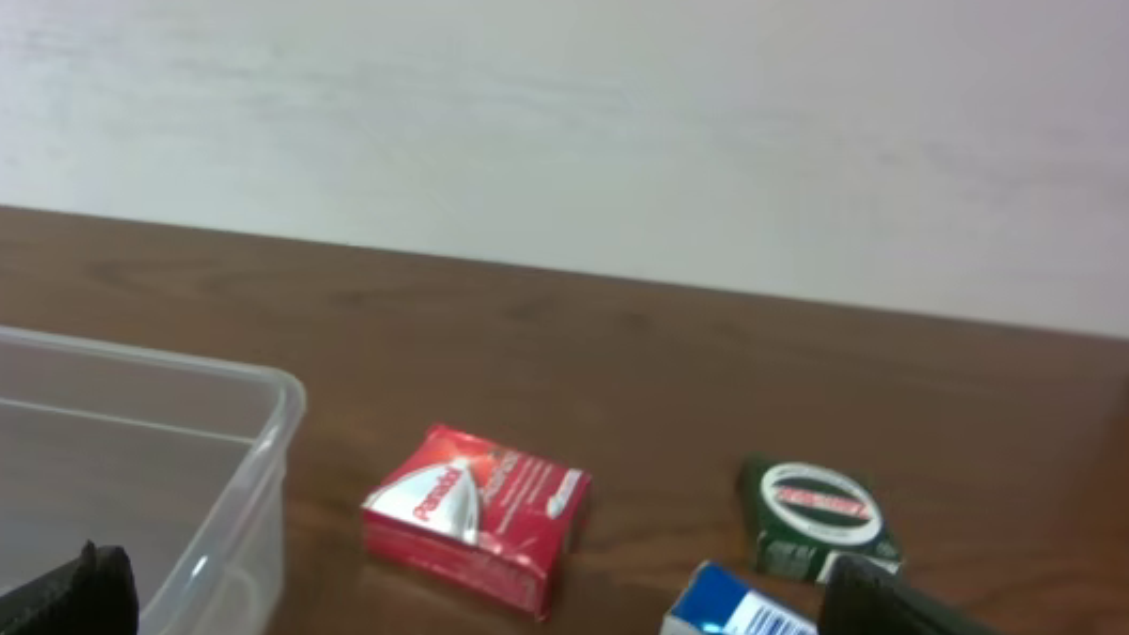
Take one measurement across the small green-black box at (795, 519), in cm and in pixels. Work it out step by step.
Physical size ≈ 6.7 cm
Edges: (746, 528), (877, 506)
Size in pixels = √((877 − 746)² + (528 − 506)²) = 133 px
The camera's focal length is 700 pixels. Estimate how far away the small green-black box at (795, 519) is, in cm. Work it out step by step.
Distance = focal length × physical size ÷ size in pixels = 700 × 6.7 ÷ 133 = 35.3 cm
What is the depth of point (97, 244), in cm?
57.4
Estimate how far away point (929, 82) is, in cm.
50.3
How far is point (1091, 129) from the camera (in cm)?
50.8
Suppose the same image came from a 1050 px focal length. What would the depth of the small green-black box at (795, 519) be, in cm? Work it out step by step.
Distance = focal length × physical size ÷ size in pixels = 1050 × 6.7 ÷ 133 = 52.9 cm
